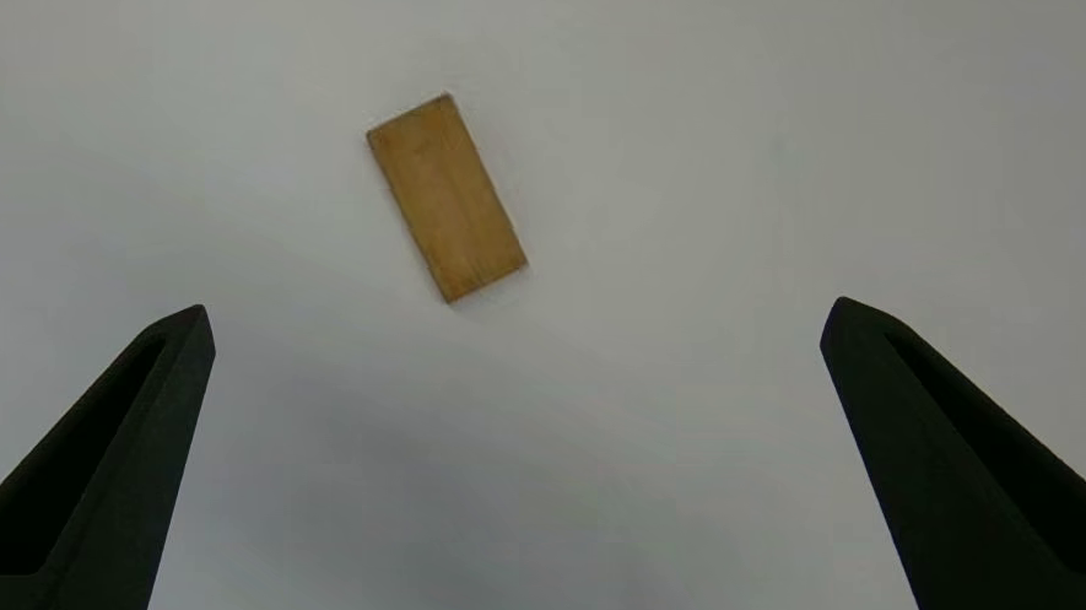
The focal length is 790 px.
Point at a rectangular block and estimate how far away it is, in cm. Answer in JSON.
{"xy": [454, 212], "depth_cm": 26.7}
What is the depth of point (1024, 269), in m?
0.302
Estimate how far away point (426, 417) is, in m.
0.290
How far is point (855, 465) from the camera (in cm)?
30.3
